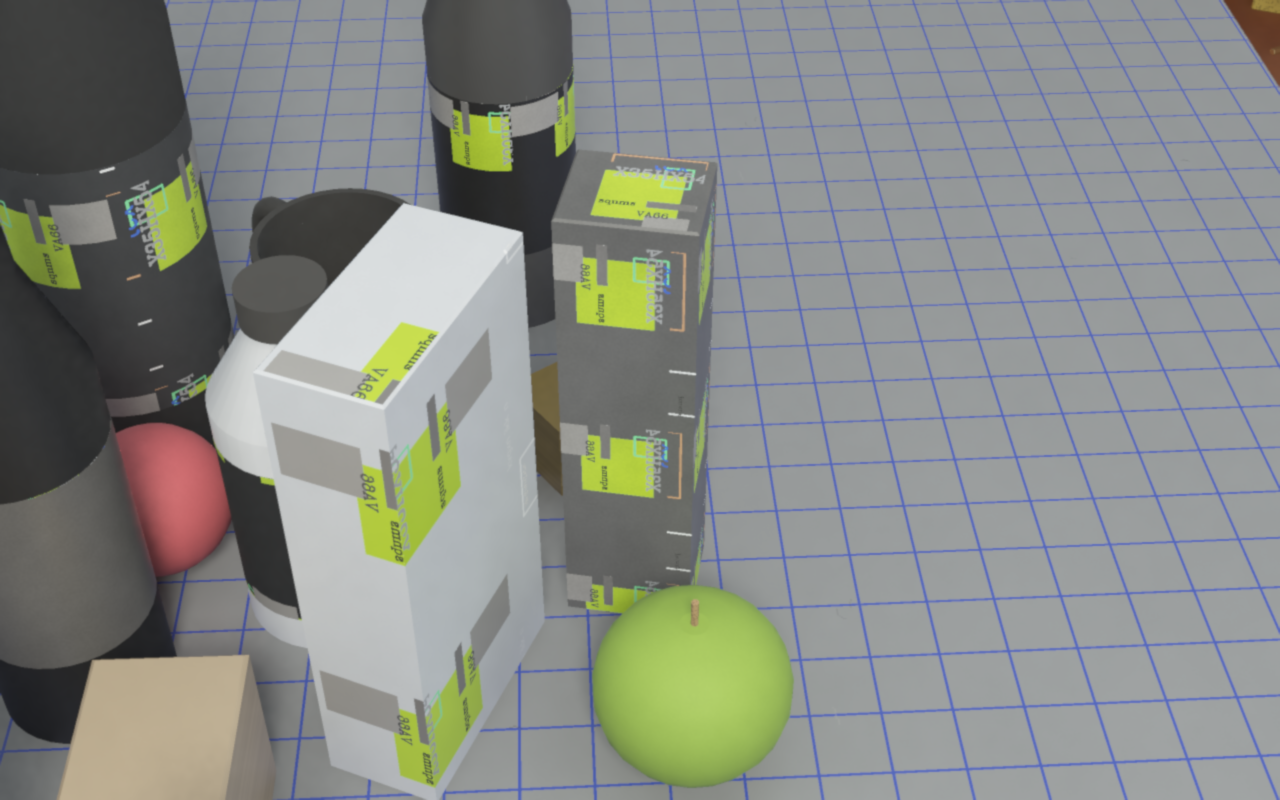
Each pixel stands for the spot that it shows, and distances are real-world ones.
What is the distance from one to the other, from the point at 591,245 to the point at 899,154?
37.7 centimetres

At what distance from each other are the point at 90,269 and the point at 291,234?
4.32 inches

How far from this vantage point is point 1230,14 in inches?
37.82

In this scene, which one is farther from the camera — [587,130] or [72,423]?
[587,130]

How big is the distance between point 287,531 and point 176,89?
0.608 ft

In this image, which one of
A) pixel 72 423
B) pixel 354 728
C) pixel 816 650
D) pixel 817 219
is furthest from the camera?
pixel 817 219

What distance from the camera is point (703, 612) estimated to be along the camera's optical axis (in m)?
0.543

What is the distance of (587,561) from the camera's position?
607 millimetres

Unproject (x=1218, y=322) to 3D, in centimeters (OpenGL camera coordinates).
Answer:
(25.7, 3.4, -75.2)

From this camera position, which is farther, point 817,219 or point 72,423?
point 817,219

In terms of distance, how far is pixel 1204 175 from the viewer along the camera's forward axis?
2.752ft

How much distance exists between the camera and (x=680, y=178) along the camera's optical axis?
1.727 ft

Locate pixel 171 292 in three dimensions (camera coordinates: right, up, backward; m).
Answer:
(-0.172, 0.039, -0.621)

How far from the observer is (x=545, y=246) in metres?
0.725

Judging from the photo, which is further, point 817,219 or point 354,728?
point 817,219

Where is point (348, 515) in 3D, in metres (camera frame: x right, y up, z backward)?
(-0.083, -0.033, -0.480)

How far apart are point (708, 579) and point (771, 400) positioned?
0.348 feet

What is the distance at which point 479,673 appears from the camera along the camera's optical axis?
567 millimetres

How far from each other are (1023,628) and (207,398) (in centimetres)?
30.1

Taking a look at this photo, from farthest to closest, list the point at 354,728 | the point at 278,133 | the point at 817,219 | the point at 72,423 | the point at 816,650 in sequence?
the point at 278,133, the point at 817,219, the point at 816,650, the point at 354,728, the point at 72,423

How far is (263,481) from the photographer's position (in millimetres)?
557

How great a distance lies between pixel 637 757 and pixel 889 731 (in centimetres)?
9.7

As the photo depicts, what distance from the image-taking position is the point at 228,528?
656 mm
